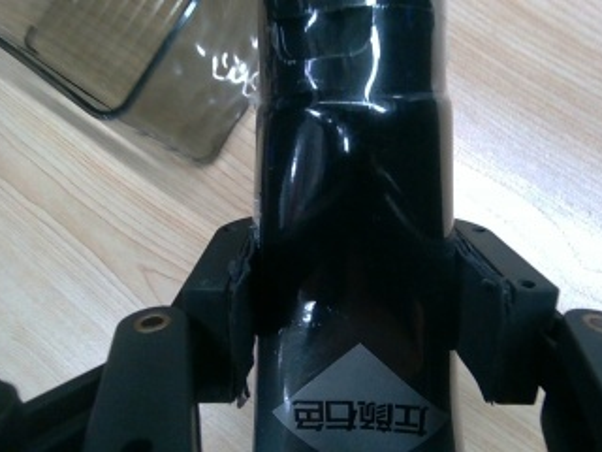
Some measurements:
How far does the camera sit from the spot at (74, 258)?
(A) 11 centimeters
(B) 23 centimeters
(B) 23 centimeters
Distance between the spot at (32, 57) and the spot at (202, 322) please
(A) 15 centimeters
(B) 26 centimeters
(B) 26 centimeters
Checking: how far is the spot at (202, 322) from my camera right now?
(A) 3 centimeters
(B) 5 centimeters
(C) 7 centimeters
(C) 7 centimeters
